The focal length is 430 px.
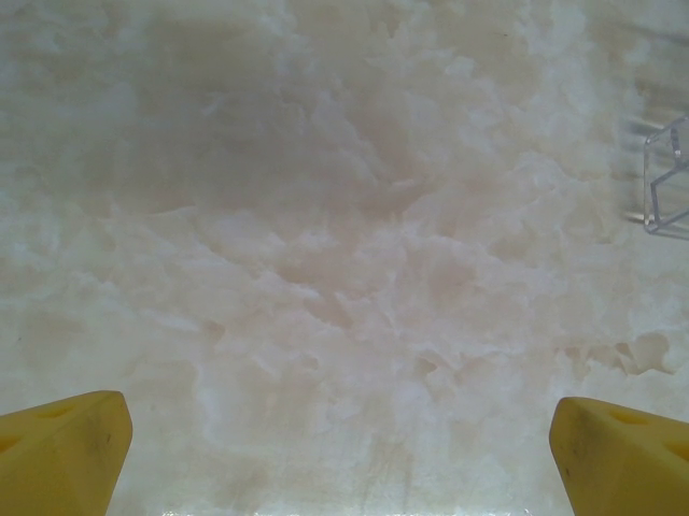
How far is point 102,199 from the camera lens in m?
0.223

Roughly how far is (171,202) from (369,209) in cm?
11.0

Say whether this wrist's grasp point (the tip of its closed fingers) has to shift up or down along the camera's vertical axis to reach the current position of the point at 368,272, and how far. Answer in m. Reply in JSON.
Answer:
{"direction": "up", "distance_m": 0.028}

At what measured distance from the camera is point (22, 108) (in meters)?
0.220

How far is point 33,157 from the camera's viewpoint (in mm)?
219

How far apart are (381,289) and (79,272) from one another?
16.2cm

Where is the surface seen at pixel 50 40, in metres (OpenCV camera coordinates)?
(-0.154, -0.119, 0.225)

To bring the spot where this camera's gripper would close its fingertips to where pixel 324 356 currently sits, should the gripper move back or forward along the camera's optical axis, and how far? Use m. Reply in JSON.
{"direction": "forward", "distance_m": 0.142}

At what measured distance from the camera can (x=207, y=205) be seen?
0.232 metres

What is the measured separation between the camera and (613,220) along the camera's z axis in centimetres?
27.5

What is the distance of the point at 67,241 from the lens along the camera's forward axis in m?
0.218

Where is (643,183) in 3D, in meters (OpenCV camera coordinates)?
(0.205, -0.053, 0.281)

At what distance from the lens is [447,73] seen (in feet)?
0.864

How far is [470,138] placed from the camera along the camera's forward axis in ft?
0.860

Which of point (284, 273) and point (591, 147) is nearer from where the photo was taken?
point (284, 273)

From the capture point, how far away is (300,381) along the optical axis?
233mm

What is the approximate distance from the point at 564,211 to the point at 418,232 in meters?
0.100

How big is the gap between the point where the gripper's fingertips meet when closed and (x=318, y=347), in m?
0.143

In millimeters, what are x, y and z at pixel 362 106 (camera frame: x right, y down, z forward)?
(15, -92, 252)

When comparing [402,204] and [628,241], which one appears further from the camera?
[628,241]

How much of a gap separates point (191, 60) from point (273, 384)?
18.6cm

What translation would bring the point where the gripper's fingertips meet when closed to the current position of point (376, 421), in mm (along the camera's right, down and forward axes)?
(21, 56, 144)

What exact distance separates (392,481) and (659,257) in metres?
0.227

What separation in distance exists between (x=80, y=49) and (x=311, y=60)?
4.97 inches

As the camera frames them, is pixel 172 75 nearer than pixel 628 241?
Yes
